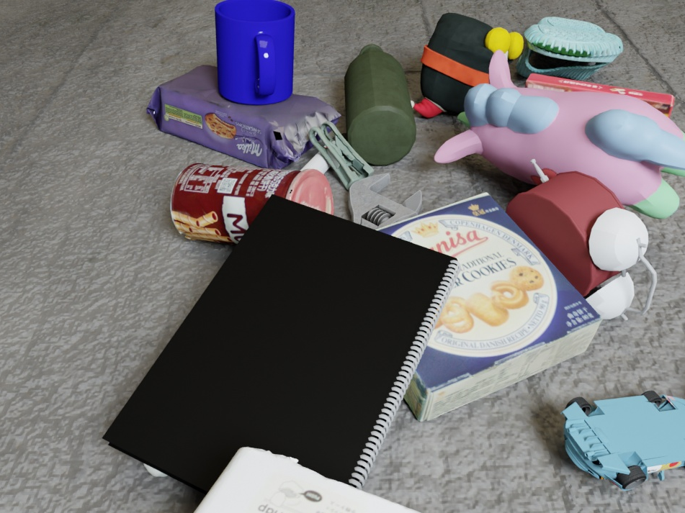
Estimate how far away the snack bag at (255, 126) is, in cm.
72.4
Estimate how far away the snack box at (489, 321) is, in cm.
48.8
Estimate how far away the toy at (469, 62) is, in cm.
74.9
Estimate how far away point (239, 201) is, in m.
0.521
